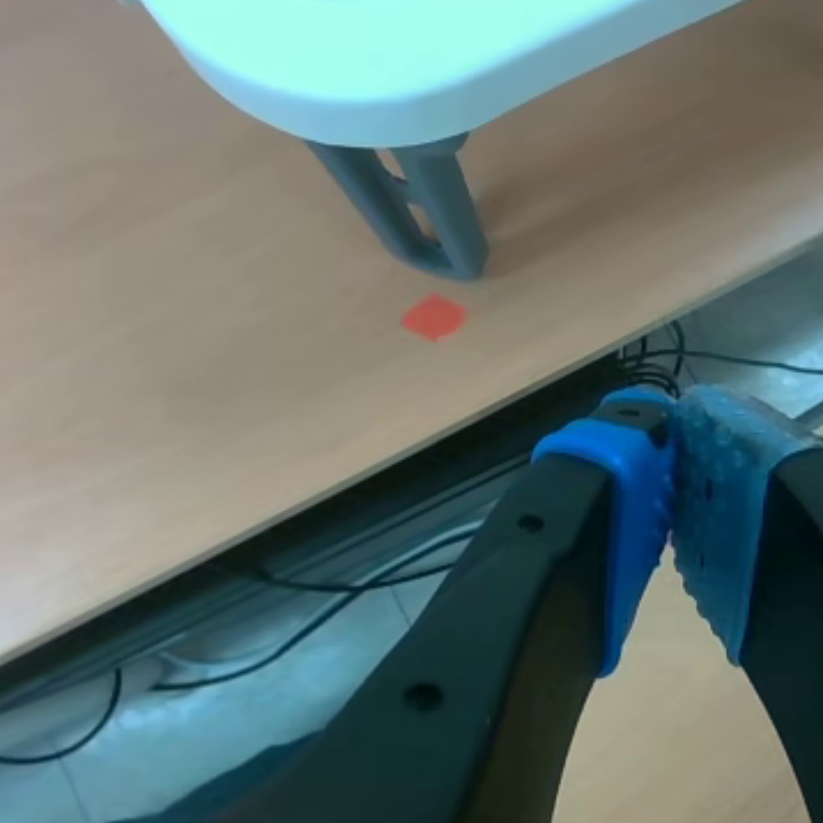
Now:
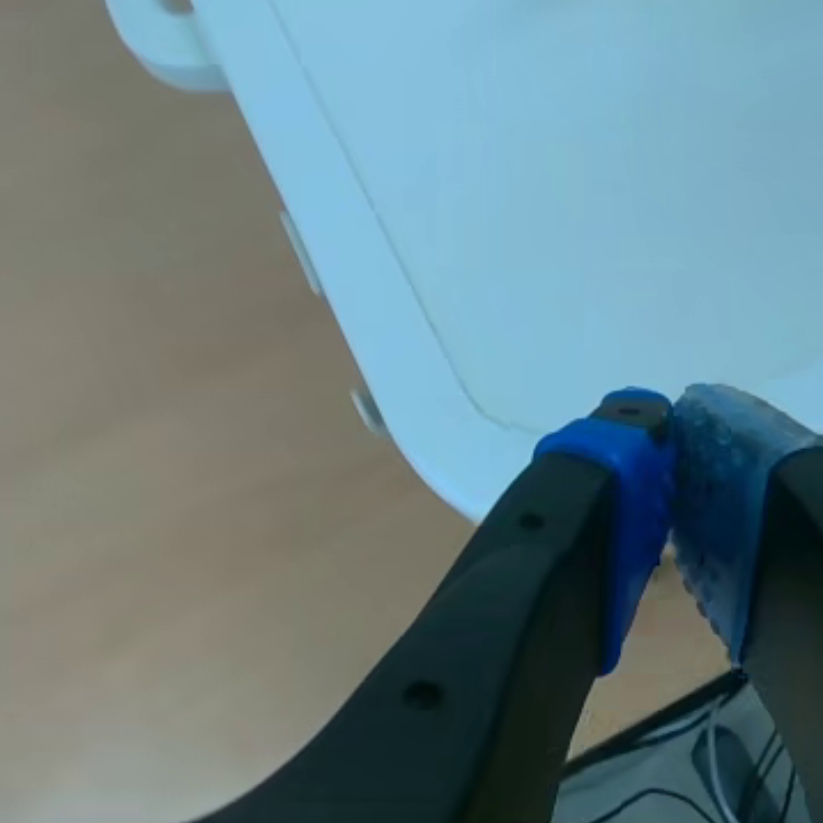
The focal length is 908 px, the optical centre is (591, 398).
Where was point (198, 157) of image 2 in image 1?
out of view
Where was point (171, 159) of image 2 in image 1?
out of view
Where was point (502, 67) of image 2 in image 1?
out of view
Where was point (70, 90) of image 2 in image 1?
out of view
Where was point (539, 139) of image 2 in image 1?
out of view
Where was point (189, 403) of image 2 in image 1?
out of view
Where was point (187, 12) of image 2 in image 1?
out of view
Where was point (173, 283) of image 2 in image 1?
out of view
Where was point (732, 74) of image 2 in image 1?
out of view
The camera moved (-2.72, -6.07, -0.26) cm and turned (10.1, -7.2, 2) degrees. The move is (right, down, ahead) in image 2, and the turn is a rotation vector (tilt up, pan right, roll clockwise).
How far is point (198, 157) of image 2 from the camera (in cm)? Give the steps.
In image 1: out of view, so can't triangulate
Depth ≈ 52.9 cm
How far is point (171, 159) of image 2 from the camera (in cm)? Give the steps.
In image 1: out of view, so can't triangulate
Depth ≈ 53.1 cm
